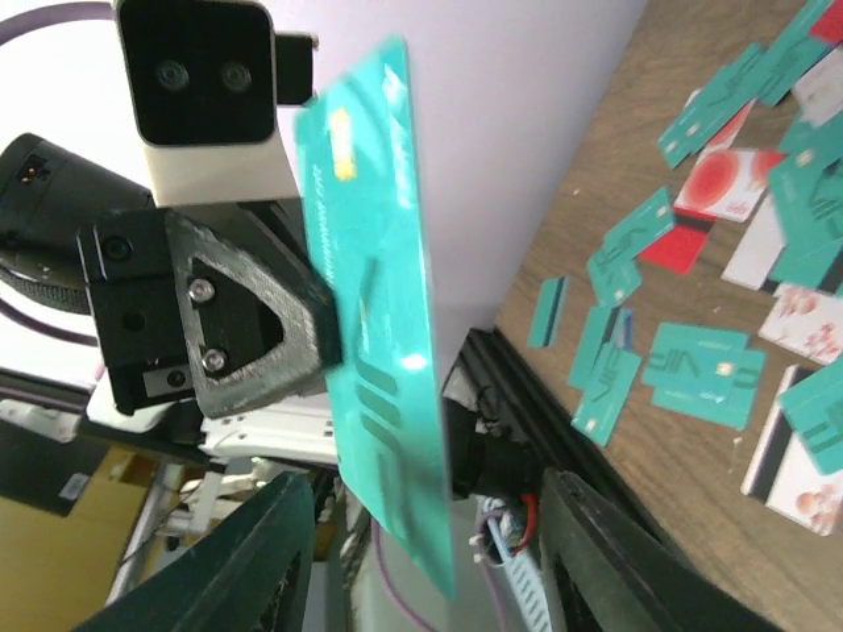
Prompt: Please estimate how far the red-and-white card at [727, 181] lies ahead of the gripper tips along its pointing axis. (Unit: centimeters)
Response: Looks like 35.3 centimeters.

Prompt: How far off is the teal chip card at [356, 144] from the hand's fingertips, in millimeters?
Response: 65 millimeters.

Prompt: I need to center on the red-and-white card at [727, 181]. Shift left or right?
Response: Pretty sure it's right.

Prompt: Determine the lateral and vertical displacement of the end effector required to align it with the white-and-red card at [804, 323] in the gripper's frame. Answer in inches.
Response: Move the gripper 9.3 inches right and 2.7 inches down.

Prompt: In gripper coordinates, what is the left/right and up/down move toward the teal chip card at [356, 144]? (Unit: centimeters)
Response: The alignment correction needed for the teal chip card at [356, 144] in gripper coordinates is 1.2 centimeters left and 6.1 centimeters up.

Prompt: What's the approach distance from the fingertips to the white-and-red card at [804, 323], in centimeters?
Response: Still 21.8 centimeters.

